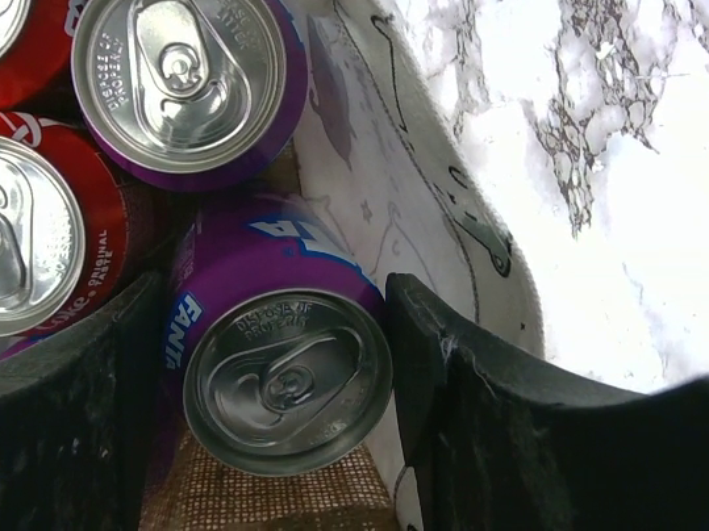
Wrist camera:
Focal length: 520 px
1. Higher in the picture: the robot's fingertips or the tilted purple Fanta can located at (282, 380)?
the robot's fingertips
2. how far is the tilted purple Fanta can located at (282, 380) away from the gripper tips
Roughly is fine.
4 centimeters
